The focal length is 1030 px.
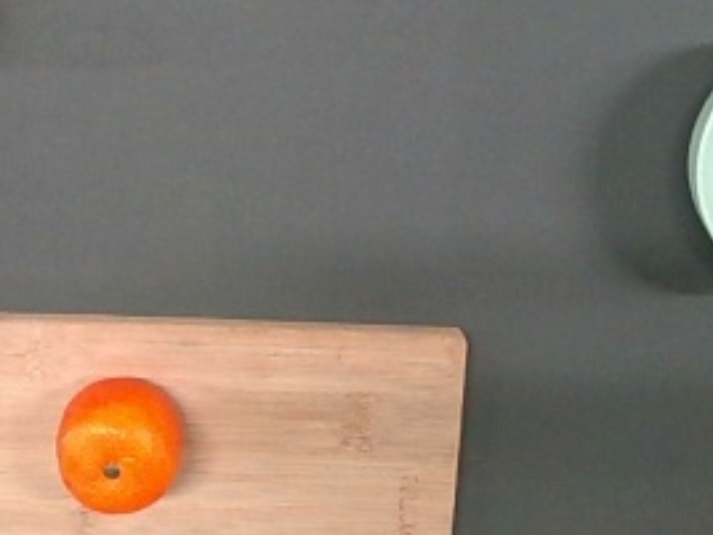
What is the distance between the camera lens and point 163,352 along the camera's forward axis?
56.6 cm

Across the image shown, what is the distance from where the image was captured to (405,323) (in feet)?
1.93

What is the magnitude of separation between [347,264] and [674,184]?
18.1 centimetres

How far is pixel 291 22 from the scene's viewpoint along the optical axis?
54.2 centimetres

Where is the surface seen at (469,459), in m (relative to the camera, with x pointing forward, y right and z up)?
(0.611, 0.063, -0.110)

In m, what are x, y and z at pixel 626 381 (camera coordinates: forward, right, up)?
(0.608, 0.150, -0.064)

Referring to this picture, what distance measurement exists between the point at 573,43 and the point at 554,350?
0.17 metres

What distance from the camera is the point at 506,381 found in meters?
0.60

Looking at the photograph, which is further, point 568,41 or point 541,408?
point 541,408

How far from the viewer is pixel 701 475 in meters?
0.63

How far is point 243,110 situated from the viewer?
0.55m

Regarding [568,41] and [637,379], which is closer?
[568,41]

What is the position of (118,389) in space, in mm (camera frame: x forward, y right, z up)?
(544, -128, -66)

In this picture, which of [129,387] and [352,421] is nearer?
[129,387]

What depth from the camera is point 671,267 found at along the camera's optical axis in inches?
23.38

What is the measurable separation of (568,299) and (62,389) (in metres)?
0.29

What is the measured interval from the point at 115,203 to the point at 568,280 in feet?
0.83

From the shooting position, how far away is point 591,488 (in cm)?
62.2

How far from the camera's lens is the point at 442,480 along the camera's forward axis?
23.56 inches

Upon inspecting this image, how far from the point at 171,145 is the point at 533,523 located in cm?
30.4

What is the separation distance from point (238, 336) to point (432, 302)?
4.33 inches
